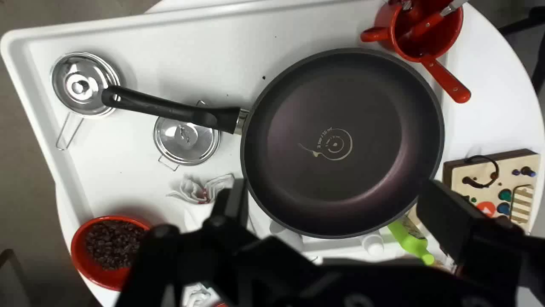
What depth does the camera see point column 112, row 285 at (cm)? In this image, the depth of point column 112, row 285 is roughly 57.6 cm.
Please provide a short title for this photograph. Black Frying Pan Above a White Tray
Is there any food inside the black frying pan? No, the frying pan is empty.
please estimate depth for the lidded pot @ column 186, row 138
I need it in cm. The camera sees the lidded pot @ column 186, row 138 at a depth of 50.4 cm.
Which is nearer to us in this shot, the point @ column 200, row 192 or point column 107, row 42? The point @ column 200, row 192 and point column 107, row 42 differ in depth, and the closer of them is point column 107, row 42.
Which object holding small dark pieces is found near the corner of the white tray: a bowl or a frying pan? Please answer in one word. Bowl
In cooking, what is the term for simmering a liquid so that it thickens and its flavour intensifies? Reducing
